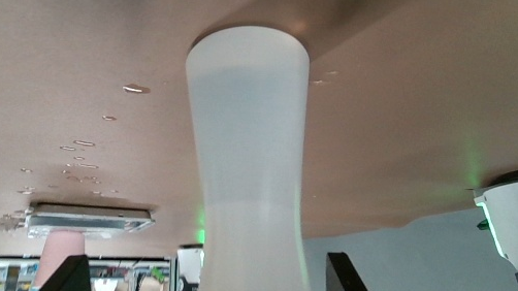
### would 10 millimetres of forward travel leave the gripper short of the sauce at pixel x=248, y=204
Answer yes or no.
Yes.

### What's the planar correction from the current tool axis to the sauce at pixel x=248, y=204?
Right: 17 millimetres, up: 15 millimetres.

